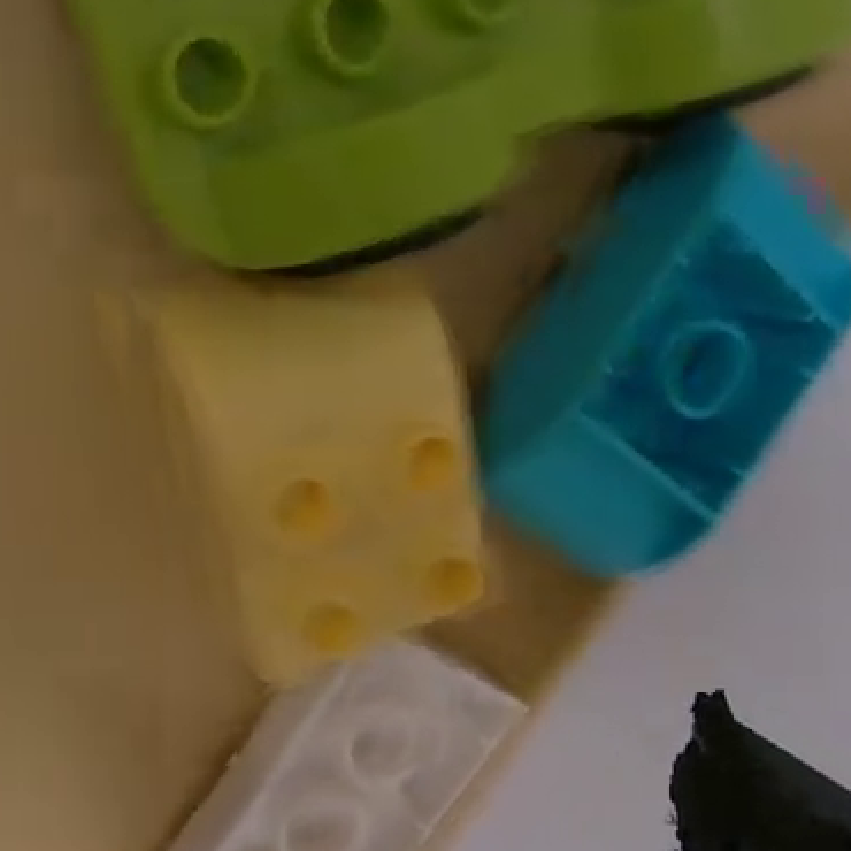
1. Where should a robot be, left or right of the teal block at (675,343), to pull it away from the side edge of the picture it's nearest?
left
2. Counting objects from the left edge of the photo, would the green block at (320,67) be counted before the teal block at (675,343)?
yes
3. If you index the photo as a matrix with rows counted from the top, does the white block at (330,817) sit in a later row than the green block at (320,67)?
yes
